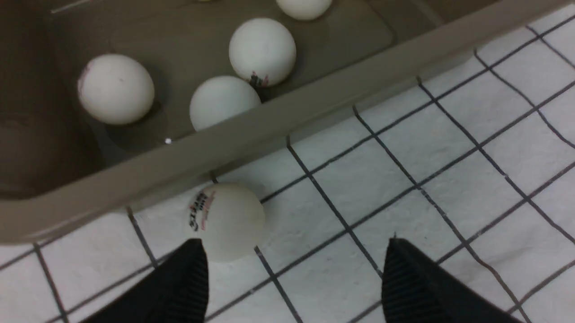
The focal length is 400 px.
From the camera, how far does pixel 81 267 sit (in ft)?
0.721

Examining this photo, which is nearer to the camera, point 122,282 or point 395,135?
point 122,282

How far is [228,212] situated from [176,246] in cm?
4.7

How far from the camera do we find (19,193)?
5.98 inches

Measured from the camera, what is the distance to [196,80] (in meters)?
0.274

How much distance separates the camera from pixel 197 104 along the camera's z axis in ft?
0.758

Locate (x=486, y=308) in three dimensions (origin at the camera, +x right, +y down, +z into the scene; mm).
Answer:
(38, 28, 79)

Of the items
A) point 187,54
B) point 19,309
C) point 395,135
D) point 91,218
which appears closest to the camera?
point 91,218

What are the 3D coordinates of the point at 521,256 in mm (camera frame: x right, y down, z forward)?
(130, 50, 227)

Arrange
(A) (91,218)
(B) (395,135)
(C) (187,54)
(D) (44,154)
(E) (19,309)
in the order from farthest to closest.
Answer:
1. (C) (187,54)
2. (B) (395,135)
3. (E) (19,309)
4. (D) (44,154)
5. (A) (91,218)

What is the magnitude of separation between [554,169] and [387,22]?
15.1cm

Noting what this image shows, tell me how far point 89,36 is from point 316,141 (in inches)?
7.06

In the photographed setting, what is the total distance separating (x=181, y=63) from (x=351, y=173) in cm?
13.9

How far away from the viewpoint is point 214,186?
0.713 ft

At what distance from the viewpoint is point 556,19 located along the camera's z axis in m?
0.316

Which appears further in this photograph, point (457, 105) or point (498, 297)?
point (457, 105)

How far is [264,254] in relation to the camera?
0.225 m

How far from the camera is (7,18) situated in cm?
22.9

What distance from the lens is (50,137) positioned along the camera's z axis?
0.201 metres

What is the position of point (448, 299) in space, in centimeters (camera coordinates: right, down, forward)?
(3.2, 2.7, 8.2)

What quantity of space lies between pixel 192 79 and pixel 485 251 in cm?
21.0

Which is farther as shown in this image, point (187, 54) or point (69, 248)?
point (187, 54)

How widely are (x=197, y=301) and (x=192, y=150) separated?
0.220ft
